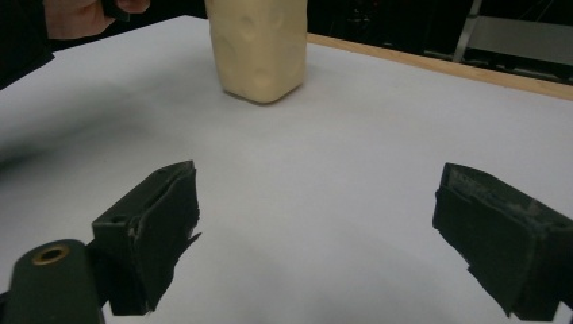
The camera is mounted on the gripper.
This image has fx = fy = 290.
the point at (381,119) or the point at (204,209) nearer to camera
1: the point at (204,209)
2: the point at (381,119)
1
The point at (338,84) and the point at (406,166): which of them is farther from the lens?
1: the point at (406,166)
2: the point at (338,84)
2
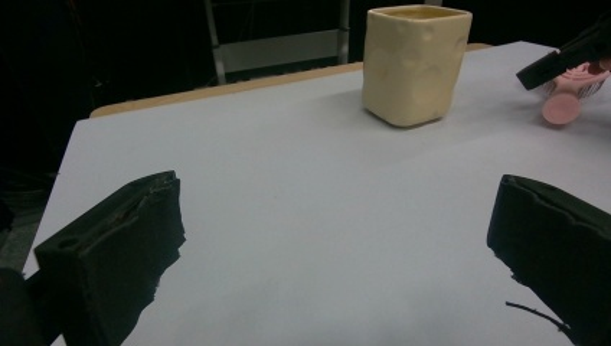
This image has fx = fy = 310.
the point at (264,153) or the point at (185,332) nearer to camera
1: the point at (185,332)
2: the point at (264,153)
1
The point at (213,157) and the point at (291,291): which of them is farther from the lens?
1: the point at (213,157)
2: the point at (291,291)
1
